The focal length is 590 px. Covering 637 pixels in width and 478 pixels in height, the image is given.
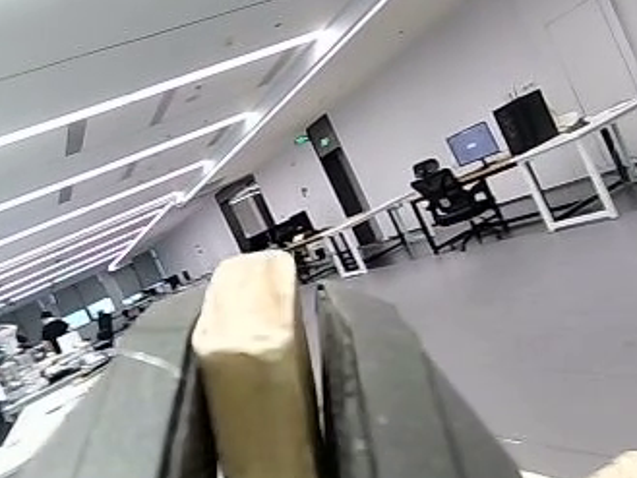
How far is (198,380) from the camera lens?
73mm

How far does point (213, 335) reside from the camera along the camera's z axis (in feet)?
0.246

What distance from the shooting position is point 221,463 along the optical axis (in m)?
0.078

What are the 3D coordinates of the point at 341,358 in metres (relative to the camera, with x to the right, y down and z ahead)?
(0.003, 0.015, 0.075)

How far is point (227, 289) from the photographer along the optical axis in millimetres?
85

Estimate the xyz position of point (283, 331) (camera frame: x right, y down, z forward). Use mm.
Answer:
(-5, 12, 76)

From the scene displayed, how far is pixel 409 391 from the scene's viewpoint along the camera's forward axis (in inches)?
2.66

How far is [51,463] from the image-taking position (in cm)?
5.8

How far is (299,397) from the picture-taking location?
7.5 centimetres

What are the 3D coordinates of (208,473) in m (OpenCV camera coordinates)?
(-0.014, 0.030, 0.073)

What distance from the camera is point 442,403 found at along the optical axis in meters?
0.067

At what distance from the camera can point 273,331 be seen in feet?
0.249
